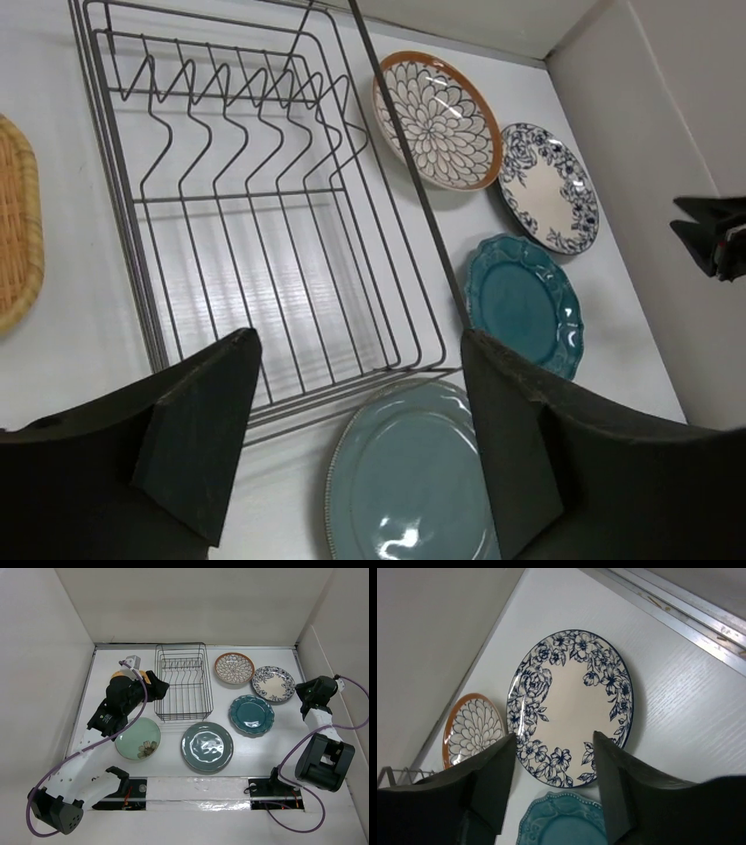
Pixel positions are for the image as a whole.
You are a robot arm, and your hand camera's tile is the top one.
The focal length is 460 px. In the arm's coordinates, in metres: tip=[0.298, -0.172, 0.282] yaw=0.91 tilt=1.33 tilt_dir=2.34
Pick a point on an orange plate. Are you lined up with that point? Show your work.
Orange plate: pixel (14, 227)
Where the gripper would land if it went straight down: (209, 423)
Error right in the image ~ -0.157 m
Error up in the image ~ 0.125 m
Image right, in the arm's axes = (cos(yaw), sin(yaw)) = (cos(0.91), sin(0.91)) = (0.614, 0.790)
Image up, in the arm's axes = (-sin(yaw), cos(yaw)) = (-0.790, 0.614)
Move = error right * image right + error up * image up = -0.157 * (0.614, 0.790) + 0.125 * (-0.790, 0.614) = (-0.195, -0.047) m
Target = tip + move = (0.298, -0.172) + (-0.195, -0.047) = (0.103, -0.219) m
Distance to move = sqrt((-0.195)**2 + (-0.047)**2) = 0.201 m
Lined up (within 0.02 m)? 0.201 >= 0.02, so no
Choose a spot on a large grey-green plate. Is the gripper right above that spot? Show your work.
Large grey-green plate: pixel (408, 478)
Where the gripper would land if it went straight down: (209, 423)
Error right in the image ~ 0.187 m
Error up in the image ~ -0.041 m
Image right, in the arm's axes = (cos(yaw), sin(yaw)) = (cos(0.91), sin(0.91)) = (0.614, 0.790)
Image up, in the arm's axes = (-sin(yaw), cos(yaw)) = (-0.790, 0.614)
Move = error right * image right + error up * image up = 0.187 * (0.614, 0.790) + (-0.041) * (-0.790, 0.614) = (0.147, 0.123) m
Target = tip + move = (0.298, -0.172) + (0.147, 0.123) = (0.445, -0.049) m
Distance to move = sqrt(0.147**2 + 0.123**2) = 0.192 m
Lined up (within 0.02 m)? 0.192 >= 0.02, so no
